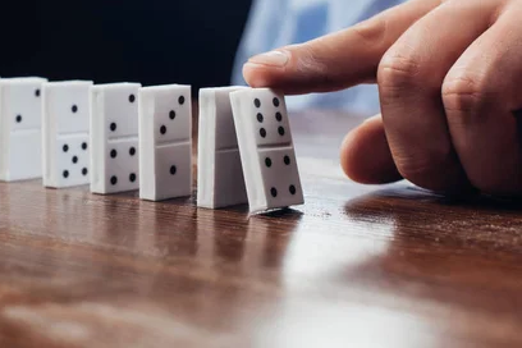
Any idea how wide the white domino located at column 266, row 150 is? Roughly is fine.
roughly 2 cm

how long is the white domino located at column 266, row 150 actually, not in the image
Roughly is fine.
roughly 4 cm

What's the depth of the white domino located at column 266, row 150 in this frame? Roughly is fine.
roughly 48 cm

